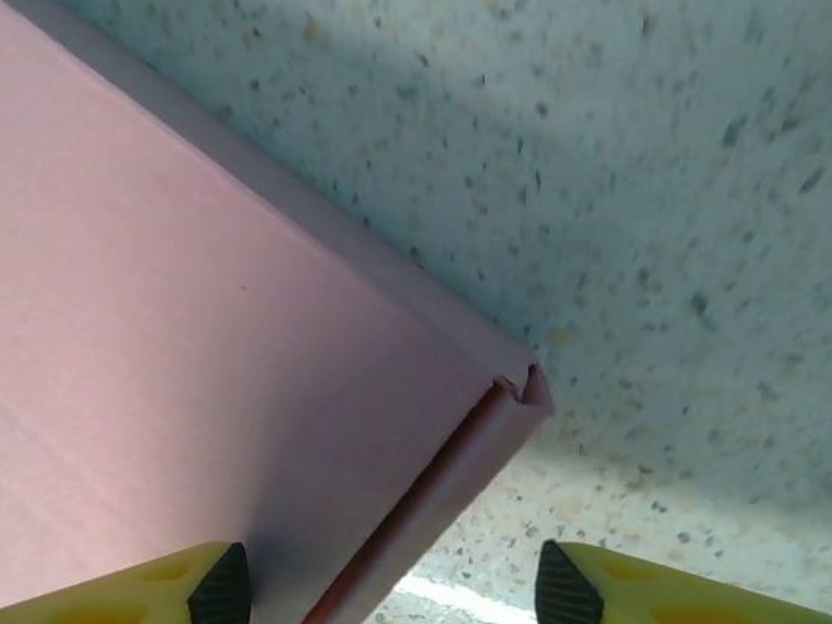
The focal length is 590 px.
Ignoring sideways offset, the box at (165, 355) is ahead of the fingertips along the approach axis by 1 centimetre.
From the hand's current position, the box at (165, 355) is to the left.
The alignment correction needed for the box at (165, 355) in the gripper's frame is 3.4 cm left and 3.3 cm up.
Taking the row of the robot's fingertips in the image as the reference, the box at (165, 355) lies above it.
